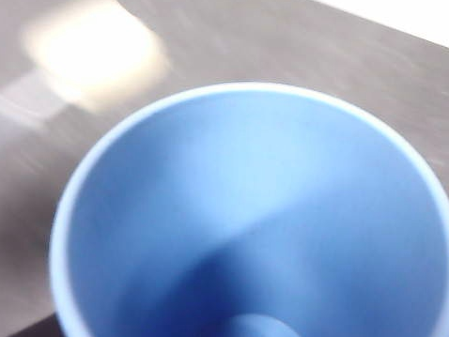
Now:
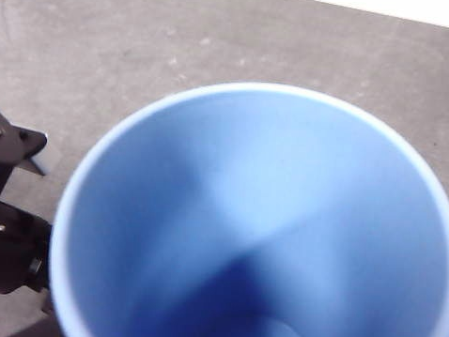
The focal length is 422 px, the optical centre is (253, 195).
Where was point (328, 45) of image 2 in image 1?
[308, 43]
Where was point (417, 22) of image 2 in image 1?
[395, 32]
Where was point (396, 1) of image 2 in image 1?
[378, 7]
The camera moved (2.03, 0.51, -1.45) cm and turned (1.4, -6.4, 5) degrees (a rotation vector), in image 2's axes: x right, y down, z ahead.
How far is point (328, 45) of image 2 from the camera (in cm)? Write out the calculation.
Match in image 1: (308, 43)
Lens distortion: small
Without the rotation = (308, 43) rotated by (-1.4, 6.4, -5) degrees = (343, 45)
Shift in x = 343 - 328 = 15 px
Pixels from centre = 343 - 253 = 90 px
Depth = (focal length × move right - pixels from centre × move ahead) / shift = (422 × 2.03 - 90 × (-1.45)) / 15 = (856.66 - (-130.5)) / 15 = 987.16 / 15 = 65.8 cm
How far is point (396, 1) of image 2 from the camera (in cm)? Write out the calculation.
Match in image 1: (378, 7)
Lens distortion: small
Without the rotation = (378, 7) rotated by (-1.4, 6.4, -5) degrees = (412, 0)
Shift in x = 412 - 396 = 16 px
Pixels from centre = 412 - 253 = 159 px
Depth = (focal length × move right - pixels from centre × move ahead) / shift = (422 × 2.03 - 159 × (-1.45)) / 16 = (856.66 - (-230.55)) / 16 = 1087.21 / 16 = 68.0 cm
